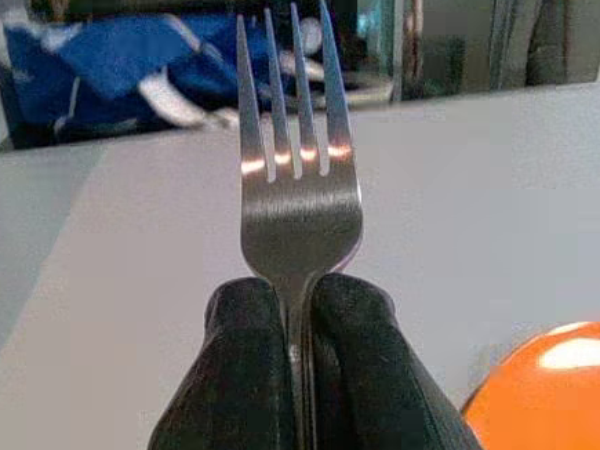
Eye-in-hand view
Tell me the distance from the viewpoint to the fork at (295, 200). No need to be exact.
12 cm
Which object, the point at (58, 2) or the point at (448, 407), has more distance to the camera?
the point at (58, 2)
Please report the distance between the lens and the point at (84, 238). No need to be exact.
45 cm
